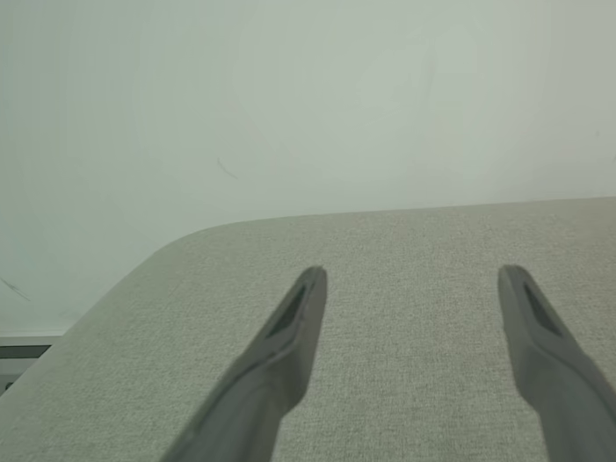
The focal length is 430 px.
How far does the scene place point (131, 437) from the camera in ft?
0.88

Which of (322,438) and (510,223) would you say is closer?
(322,438)

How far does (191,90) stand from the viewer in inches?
26.24

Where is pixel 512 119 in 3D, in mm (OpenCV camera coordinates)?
(285, -161, 568)

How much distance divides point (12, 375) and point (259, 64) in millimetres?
712

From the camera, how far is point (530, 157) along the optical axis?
1.909 ft

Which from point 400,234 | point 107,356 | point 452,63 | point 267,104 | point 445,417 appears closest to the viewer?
point 445,417

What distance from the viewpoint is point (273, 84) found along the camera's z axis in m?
0.63

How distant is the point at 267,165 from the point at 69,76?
302mm

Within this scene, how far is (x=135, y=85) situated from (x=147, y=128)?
2.37 inches

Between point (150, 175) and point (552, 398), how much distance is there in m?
0.73

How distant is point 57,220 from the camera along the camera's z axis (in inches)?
32.16

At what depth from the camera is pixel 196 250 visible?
503 millimetres

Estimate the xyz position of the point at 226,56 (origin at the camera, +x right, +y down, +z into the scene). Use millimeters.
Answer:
(-107, -236, 636)

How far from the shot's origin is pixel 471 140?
23.40 inches

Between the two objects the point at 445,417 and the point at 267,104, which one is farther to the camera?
the point at 267,104

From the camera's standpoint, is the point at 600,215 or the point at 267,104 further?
the point at 267,104

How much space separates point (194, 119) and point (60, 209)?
0.990ft

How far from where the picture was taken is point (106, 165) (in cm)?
75.0

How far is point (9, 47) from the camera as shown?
709 millimetres

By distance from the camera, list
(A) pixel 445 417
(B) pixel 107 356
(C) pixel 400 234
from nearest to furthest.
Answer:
(A) pixel 445 417
(B) pixel 107 356
(C) pixel 400 234

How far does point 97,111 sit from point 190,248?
0.33 metres

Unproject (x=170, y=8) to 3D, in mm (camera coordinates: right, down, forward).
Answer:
(-176, -292, 630)
